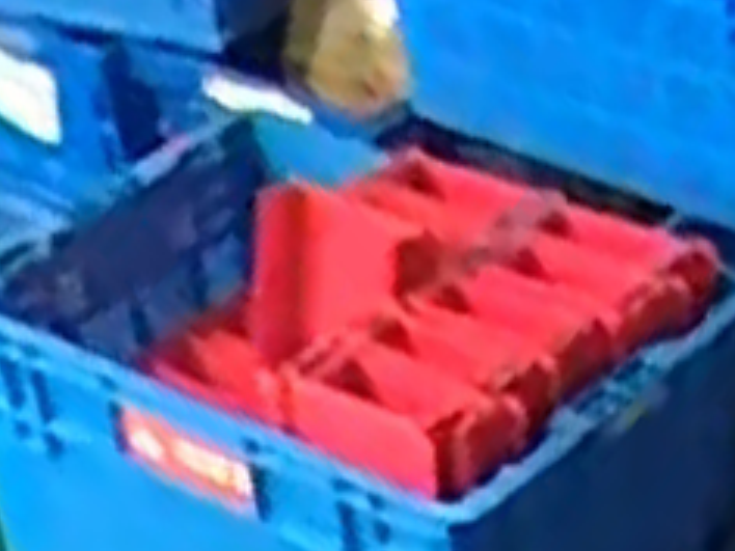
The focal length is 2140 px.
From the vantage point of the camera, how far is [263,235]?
5.874ft

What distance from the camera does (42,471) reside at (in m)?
1.81

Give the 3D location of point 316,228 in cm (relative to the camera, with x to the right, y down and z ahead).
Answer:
(-4.0, -3.7, 171.6)

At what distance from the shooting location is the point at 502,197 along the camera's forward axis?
172.9cm

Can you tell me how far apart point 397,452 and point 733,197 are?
514 millimetres

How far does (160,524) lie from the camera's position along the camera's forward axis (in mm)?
1721

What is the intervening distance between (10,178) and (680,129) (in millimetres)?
937

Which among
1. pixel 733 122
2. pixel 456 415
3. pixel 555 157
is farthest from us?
pixel 555 157

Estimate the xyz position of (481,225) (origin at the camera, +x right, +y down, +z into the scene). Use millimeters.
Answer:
(90, -40, 1707)

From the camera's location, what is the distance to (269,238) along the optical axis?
1773 mm

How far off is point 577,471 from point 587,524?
0.05m

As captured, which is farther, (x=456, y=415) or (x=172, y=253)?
(x=172, y=253)

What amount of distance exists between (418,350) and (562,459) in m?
0.14

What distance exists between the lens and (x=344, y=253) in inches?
66.40

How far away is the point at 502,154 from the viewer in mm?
2049

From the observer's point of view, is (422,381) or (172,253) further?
(172,253)

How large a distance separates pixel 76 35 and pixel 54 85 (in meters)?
0.08

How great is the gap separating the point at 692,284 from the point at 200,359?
48.7 cm

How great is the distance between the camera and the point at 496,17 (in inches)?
75.05

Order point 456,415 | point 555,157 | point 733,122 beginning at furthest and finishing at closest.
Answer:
point 555,157 → point 733,122 → point 456,415

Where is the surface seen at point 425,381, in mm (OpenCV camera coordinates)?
(41, 76, 1541)

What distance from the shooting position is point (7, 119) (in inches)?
95.15
